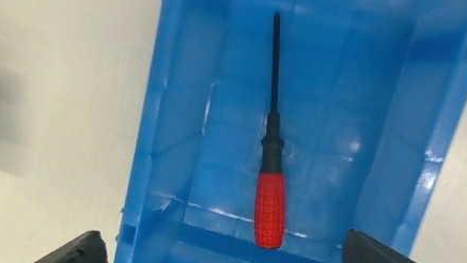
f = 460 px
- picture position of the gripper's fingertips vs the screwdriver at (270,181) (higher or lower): lower
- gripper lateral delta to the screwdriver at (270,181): right: 3.1 centimetres
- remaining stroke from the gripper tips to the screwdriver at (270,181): 13.0 centimetres
